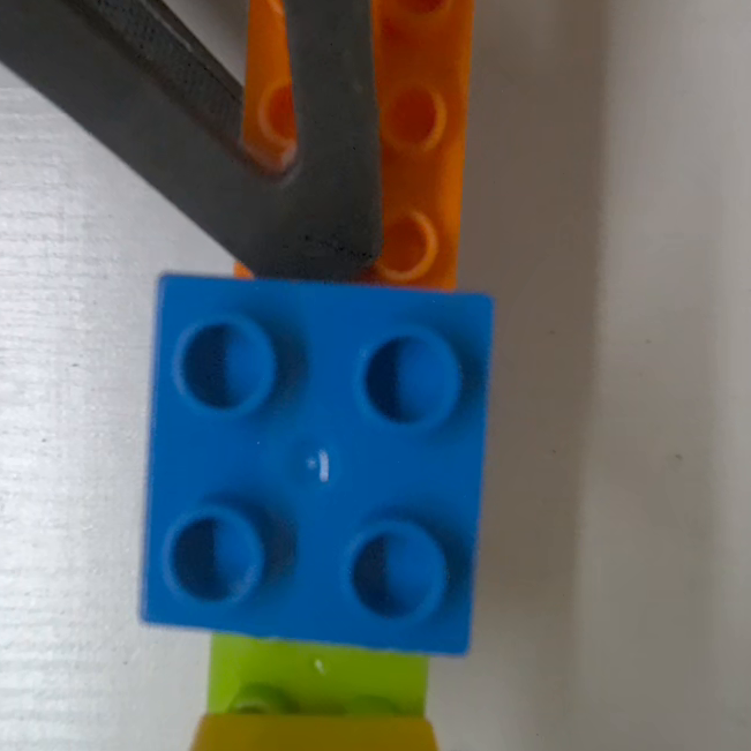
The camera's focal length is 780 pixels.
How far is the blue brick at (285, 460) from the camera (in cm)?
7.8
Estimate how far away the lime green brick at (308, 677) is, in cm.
10.4
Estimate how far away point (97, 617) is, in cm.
17.3
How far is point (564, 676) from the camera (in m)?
0.17
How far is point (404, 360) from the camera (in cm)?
7.6
